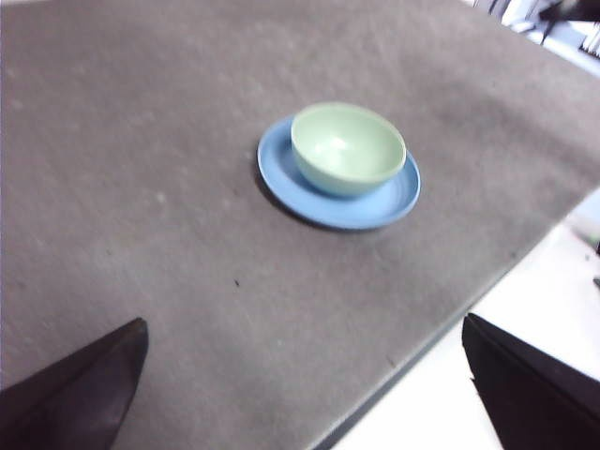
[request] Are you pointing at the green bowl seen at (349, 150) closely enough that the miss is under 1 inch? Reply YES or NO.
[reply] NO
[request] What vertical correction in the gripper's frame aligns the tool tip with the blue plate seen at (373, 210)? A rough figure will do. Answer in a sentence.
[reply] Go 3 inches down.
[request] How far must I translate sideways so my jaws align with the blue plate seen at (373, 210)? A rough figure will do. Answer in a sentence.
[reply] I'd say 3 inches right.
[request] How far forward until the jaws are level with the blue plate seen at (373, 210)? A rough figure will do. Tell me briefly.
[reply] Something like 14 inches.
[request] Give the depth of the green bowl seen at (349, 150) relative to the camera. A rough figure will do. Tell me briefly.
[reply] About 22 inches.
